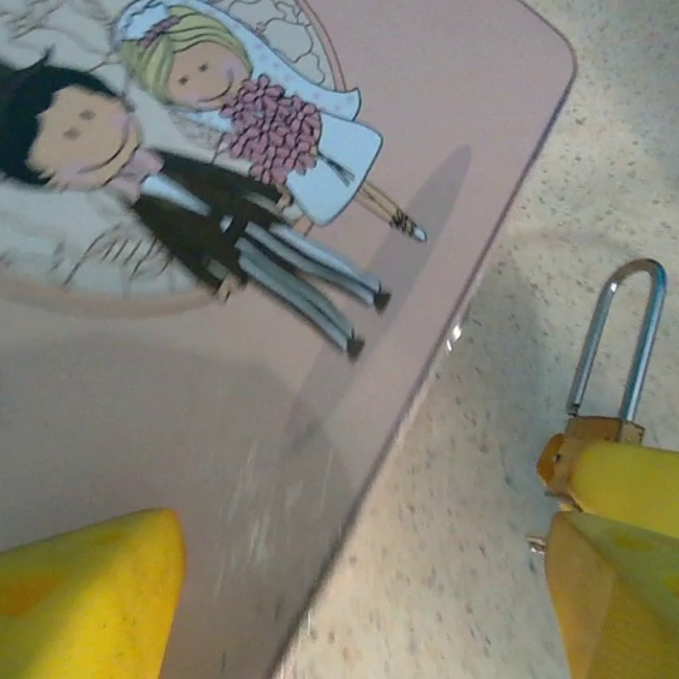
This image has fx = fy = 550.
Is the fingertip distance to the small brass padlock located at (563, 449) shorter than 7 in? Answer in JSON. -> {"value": true}
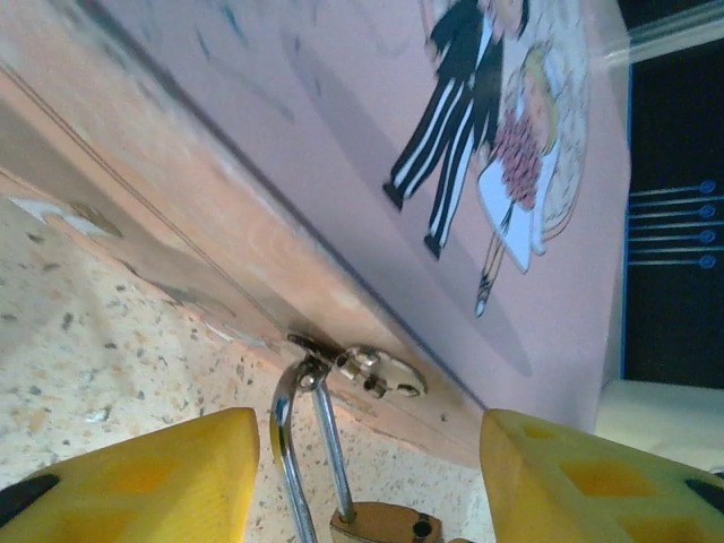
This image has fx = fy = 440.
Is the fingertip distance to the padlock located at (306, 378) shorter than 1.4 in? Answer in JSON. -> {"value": true}
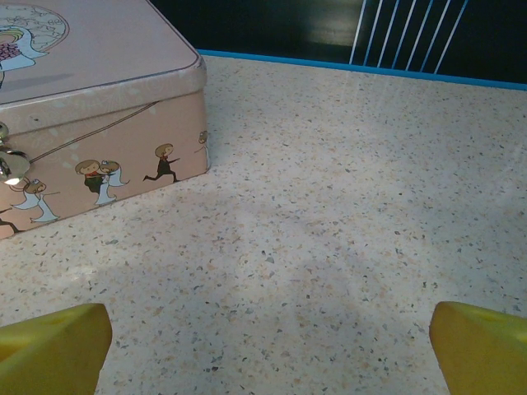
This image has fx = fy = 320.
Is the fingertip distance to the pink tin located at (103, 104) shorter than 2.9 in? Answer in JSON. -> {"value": false}
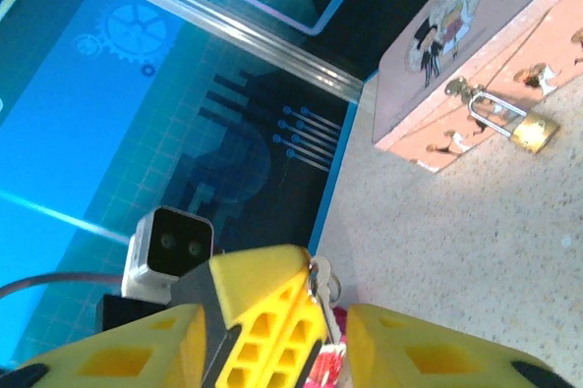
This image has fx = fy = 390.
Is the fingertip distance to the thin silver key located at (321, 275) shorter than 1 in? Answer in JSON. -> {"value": false}
